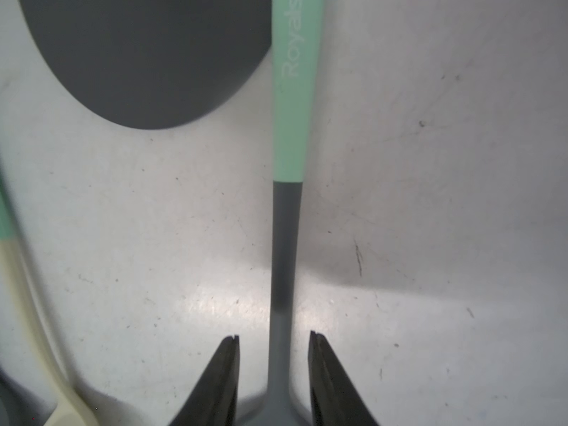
lateral/vertical alignment correction for the mint-green handle at pixel [296, 15]
Give it in centimeters. No need to be exact.
=> right: 1cm, then up: 11cm
